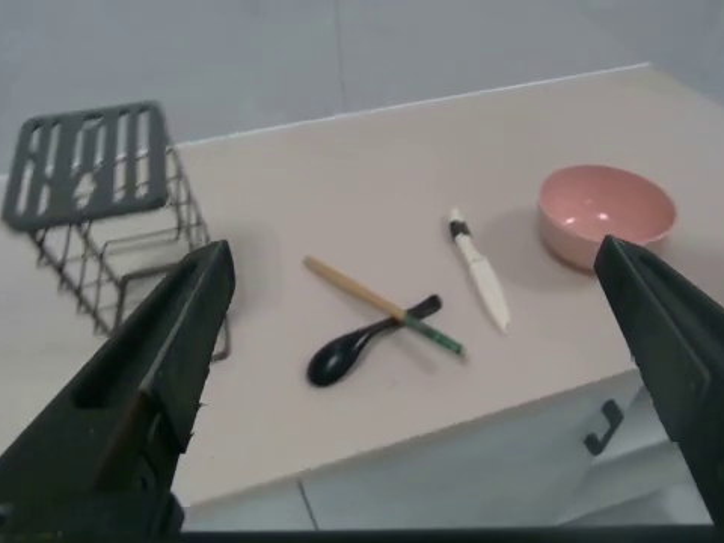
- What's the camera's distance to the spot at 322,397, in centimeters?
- 45.4 centimeters.
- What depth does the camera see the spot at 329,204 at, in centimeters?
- 67.0 centimeters.
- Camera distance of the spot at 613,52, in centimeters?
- 92.2 centimeters.
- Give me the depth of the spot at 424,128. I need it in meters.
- 0.814 meters.
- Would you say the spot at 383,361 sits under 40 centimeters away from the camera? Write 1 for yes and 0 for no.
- 0
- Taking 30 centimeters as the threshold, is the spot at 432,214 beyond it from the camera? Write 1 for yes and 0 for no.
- 1
